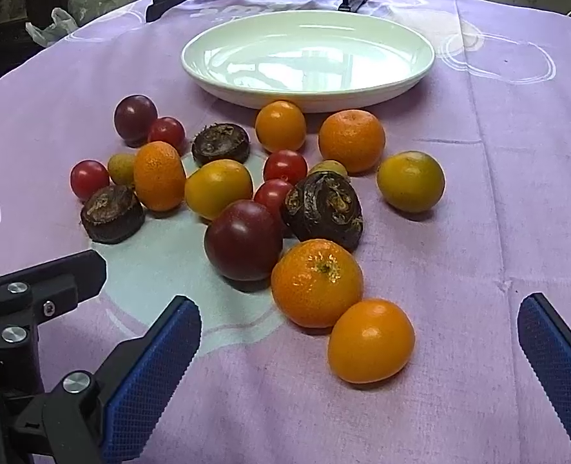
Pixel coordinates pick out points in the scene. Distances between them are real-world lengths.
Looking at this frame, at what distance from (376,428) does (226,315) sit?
9.1cm

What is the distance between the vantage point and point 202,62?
1.269ft

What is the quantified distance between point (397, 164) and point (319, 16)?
0.322 m

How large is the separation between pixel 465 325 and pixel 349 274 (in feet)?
0.215

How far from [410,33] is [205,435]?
1.405ft

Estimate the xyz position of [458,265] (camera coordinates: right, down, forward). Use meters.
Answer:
(0.096, 0.021, 0.207)

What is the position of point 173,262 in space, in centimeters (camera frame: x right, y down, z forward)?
(-6.6, 1.9, 22.7)

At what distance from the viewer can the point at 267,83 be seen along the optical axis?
360mm

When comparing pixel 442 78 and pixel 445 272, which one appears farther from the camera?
pixel 442 78

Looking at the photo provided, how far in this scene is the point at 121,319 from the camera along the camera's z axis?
200 millimetres

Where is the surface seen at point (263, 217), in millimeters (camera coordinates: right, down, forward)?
(-11, -7, 201)

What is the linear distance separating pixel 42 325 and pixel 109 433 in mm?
171

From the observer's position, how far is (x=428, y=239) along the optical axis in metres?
0.224

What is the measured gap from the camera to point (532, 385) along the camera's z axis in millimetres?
151

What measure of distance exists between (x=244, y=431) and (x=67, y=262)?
0.323 feet

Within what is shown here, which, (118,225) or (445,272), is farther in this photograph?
(118,225)

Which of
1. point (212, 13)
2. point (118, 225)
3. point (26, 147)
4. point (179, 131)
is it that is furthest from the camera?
point (212, 13)

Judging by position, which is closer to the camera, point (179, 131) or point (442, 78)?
point (179, 131)

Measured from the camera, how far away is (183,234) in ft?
0.795

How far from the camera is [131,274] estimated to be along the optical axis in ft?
0.727

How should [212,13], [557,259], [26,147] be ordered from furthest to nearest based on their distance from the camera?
1. [212,13]
2. [26,147]
3. [557,259]

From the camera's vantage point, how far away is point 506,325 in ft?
0.579

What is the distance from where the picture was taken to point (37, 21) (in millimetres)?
1239
